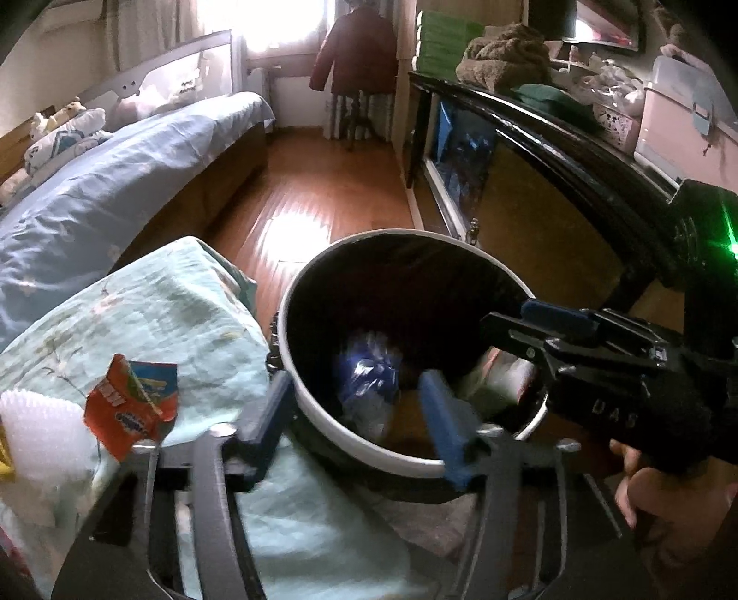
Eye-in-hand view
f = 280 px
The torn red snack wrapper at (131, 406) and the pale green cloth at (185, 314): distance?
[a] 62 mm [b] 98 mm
b

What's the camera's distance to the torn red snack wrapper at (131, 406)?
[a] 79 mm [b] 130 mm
b

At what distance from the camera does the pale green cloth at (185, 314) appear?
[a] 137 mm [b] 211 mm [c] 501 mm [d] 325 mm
b

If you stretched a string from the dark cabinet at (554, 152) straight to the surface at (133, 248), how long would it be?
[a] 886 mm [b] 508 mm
a

